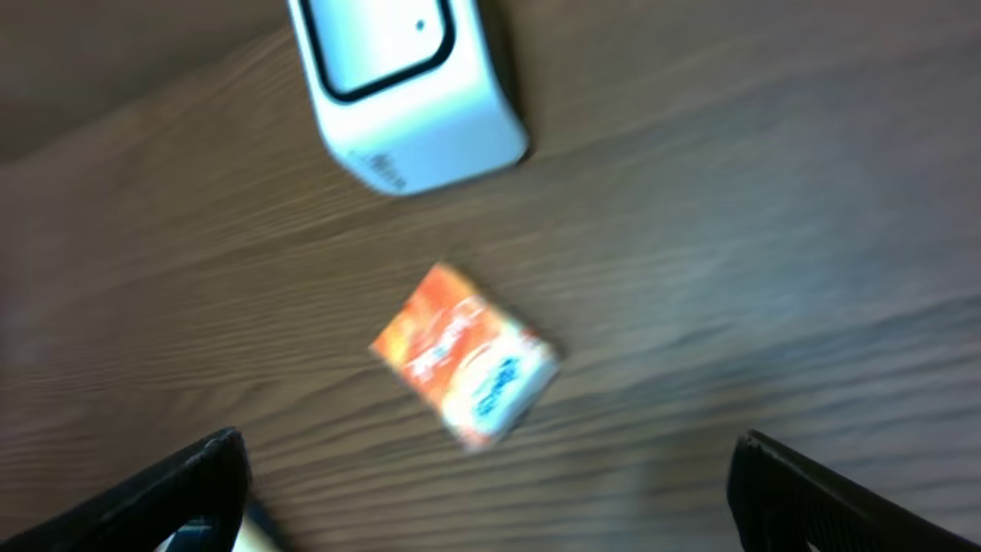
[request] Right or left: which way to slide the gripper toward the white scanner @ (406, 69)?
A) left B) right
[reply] A
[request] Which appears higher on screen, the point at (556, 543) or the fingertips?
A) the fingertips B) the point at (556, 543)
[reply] A
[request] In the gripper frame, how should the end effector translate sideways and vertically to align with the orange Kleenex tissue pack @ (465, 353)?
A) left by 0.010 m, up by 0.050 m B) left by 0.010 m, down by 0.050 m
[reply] B
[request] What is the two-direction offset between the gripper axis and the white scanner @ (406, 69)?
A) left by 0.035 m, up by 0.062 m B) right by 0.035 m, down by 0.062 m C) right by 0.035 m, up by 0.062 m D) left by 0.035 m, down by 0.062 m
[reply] A
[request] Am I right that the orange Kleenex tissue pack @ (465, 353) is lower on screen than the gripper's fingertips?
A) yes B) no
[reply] B
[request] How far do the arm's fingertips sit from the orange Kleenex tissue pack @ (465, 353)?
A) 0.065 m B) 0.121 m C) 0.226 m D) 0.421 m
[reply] B
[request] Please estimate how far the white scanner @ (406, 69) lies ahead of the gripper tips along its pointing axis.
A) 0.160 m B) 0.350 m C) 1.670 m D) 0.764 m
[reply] A
